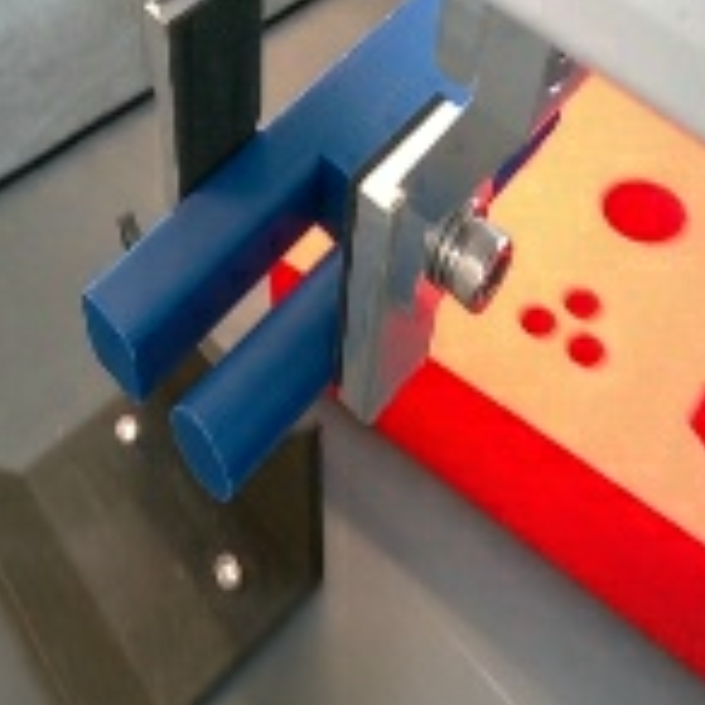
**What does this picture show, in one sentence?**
It shows a close-up of a blue two-pronged part and a bolted metal plate beside a red and orange board, with dark metal brackets nearby.

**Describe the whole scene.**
A blue part with two prongs is next to a shiny metal plate with a bolt sticking out of it. To the right is a red and pale orange board with round marks on it. Dark metal brackets and grey surfaces fill the left side and the bottom.

**Would you say the fixture at (127, 601) sits under 0.2 metres away from the camera? Write 1 for yes and 0 for no.**
0

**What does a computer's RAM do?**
Holds data in active use

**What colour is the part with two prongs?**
The two-pronged part is blue.

